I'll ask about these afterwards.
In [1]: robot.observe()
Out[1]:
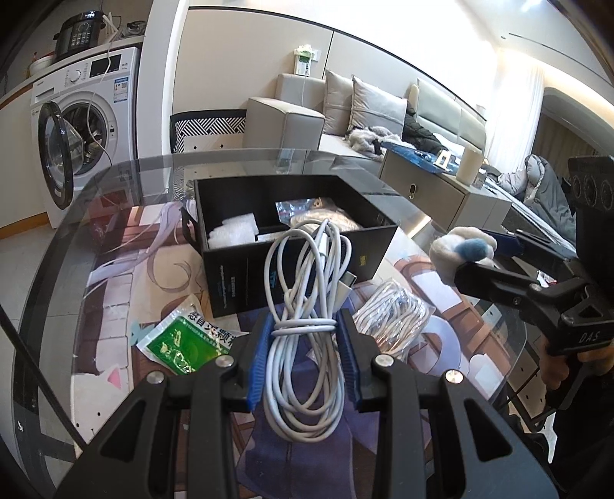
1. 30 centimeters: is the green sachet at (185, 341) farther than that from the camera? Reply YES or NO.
NO
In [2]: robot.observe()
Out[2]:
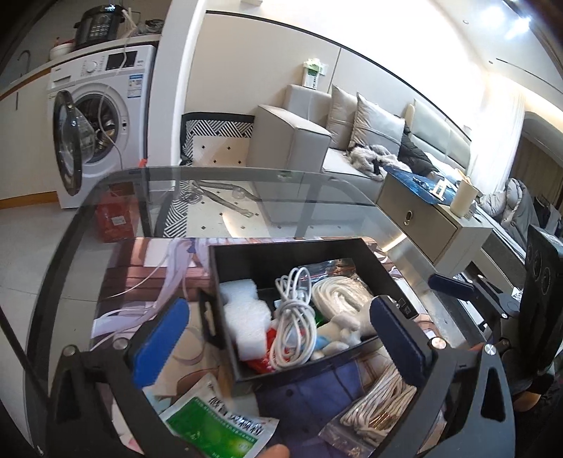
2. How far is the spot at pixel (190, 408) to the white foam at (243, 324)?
approx. 9.0 centimeters
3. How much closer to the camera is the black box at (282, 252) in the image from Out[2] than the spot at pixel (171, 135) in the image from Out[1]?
98.7 centimeters
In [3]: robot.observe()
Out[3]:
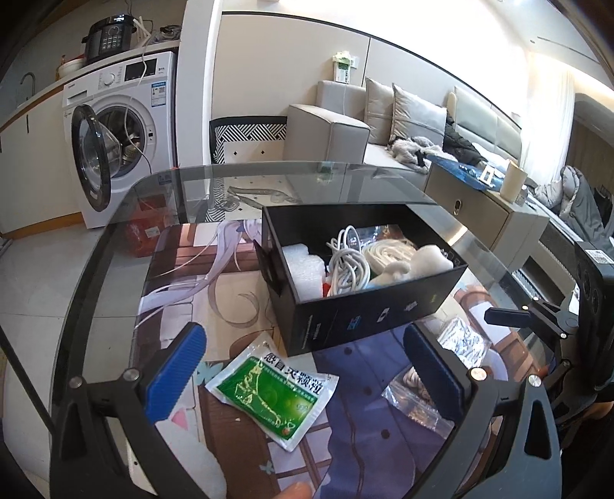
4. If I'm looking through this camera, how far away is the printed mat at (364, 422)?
approx. 14.3 centimeters
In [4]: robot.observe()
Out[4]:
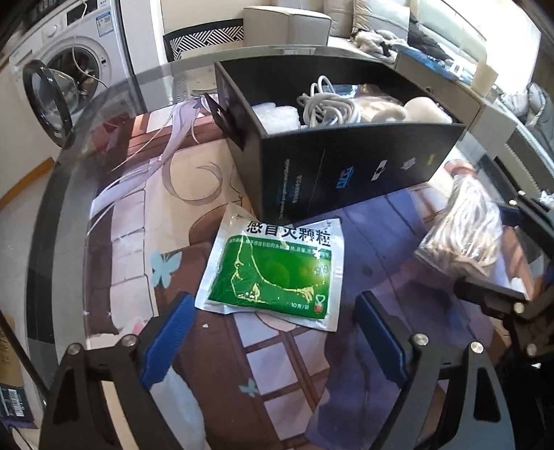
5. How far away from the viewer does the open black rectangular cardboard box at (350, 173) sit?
approx. 12.1 centimeters
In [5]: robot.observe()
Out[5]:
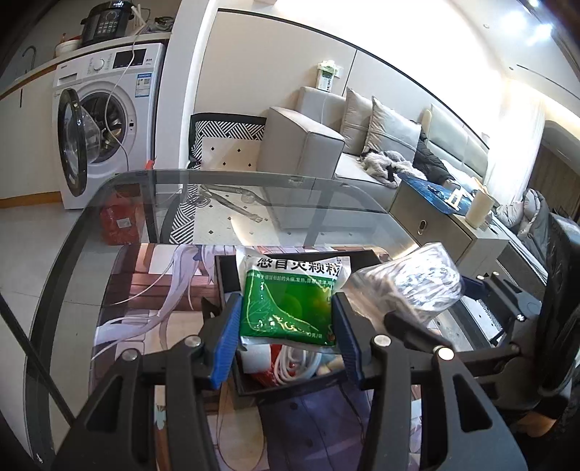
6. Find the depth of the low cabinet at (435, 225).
approx. 69.7 centimeters
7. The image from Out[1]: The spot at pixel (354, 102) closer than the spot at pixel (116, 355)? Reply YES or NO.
NO
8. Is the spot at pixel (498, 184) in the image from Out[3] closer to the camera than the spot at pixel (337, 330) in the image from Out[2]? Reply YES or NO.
NO
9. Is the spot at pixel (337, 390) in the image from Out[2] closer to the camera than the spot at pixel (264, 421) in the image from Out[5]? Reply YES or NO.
NO
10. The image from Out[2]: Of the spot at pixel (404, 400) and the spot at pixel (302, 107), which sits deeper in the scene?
the spot at pixel (302, 107)
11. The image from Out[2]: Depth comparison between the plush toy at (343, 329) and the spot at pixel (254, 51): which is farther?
the spot at pixel (254, 51)
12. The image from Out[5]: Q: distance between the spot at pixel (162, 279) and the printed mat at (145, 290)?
approx. 2.6 centimeters
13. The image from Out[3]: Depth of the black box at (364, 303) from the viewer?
approx. 16.1 centimeters
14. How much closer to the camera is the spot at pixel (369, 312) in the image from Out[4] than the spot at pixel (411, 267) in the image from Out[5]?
6.0 centimeters
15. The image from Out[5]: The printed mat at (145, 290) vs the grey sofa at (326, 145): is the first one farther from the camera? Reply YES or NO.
NO
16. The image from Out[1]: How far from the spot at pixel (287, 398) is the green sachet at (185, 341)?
approx. 9.7 centimeters
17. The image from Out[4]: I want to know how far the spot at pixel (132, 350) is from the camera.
approx. 5.9 centimeters
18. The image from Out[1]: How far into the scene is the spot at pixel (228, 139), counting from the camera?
approx. 144.8 centimeters
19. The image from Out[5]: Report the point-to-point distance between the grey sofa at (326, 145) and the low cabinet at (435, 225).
approx. 53.6 centimeters
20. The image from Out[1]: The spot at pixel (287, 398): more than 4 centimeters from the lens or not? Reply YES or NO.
YES
